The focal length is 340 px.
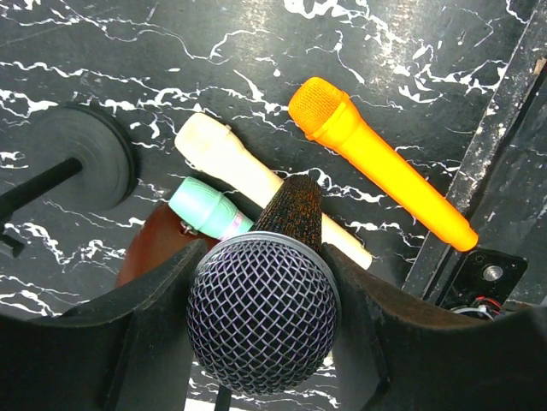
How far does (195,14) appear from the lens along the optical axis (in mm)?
290

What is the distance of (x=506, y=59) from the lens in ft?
0.943

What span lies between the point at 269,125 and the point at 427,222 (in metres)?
0.180

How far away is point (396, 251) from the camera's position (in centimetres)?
37.4

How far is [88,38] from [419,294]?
440 mm

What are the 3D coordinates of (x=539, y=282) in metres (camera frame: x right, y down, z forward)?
(0.311, 0.084, 0.377)

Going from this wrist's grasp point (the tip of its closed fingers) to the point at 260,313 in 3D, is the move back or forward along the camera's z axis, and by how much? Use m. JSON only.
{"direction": "back", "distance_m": 0.053}

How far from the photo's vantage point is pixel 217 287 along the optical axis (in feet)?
0.301

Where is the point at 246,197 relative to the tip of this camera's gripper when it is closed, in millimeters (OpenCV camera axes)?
(-20, -30, 208)

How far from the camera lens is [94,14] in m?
0.294

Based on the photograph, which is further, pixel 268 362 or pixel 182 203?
pixel 182 203

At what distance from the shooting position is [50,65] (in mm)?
316

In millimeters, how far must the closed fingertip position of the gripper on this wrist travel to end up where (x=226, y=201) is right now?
186

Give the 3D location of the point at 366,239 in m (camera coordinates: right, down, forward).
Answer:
(0.110, 0.034, 0.371)

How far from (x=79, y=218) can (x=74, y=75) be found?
0.158 m

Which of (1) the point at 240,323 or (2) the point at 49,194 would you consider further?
(2) the point at 49,194

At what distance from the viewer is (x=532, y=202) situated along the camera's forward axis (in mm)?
341

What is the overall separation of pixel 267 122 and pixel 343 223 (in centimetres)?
13.5

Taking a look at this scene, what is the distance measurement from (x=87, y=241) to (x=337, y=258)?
359mm

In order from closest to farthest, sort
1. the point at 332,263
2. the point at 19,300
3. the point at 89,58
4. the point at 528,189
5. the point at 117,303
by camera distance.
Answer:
1. the point at 117,303
2. the point at 332,263
3. the point at 89,58
4. the point at 528,189
5. the point at 19,300

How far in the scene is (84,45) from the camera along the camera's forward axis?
30.6 centimetres

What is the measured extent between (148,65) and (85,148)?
0.102 metres

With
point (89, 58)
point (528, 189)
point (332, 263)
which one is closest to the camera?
point (332, 263)

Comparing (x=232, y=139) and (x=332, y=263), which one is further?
(x=232, y=139)

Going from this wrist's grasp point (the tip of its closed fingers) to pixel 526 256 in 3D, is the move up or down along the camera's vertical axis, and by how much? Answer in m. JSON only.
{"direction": "down", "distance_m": 0.035}

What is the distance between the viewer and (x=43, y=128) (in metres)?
0.325

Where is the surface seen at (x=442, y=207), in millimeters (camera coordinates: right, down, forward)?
(167, -1, 317)
